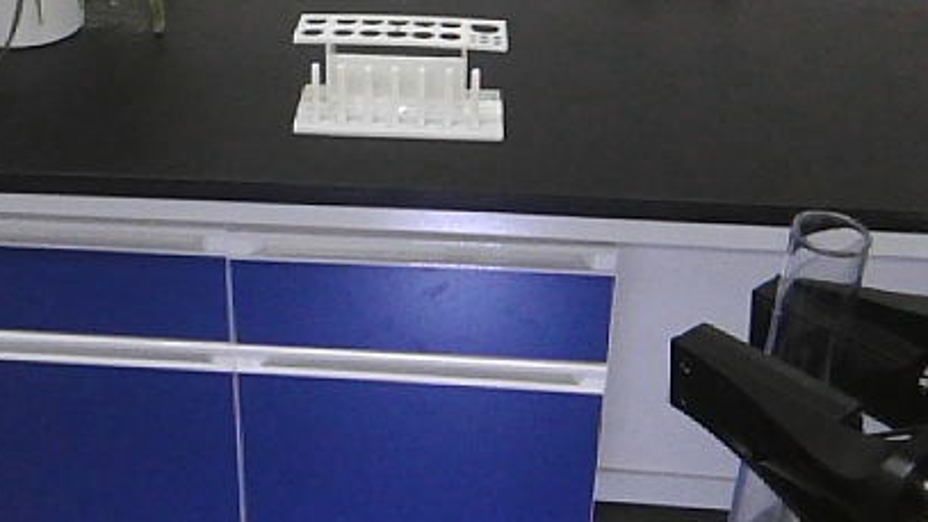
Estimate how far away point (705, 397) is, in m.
0.283
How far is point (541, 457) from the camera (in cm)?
122.4
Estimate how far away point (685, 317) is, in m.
1.542
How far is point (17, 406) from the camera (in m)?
1.272
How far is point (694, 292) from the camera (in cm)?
151.9
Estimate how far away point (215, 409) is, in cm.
124.2
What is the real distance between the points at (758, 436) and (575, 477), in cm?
102.1
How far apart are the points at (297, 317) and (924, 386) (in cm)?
93.9
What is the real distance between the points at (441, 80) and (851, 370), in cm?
91.5
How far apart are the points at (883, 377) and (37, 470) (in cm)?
120.7
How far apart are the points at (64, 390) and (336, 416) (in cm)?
30.6
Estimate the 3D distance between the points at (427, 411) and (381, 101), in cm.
33.8
